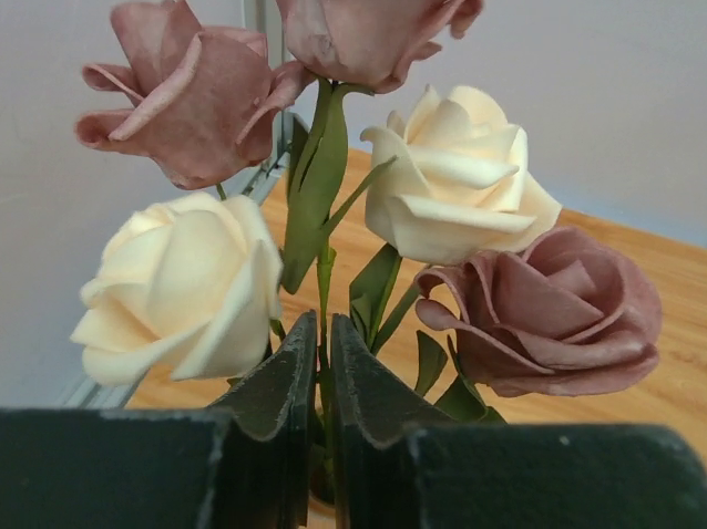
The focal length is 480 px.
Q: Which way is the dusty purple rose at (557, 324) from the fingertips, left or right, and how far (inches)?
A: right: 1.9
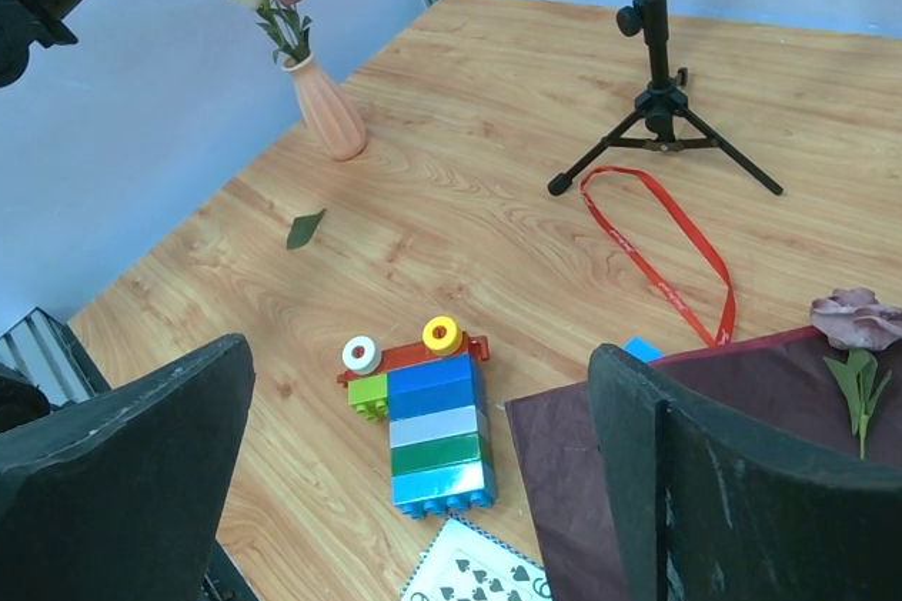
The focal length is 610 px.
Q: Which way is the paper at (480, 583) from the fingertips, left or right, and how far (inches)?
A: right: 1.2
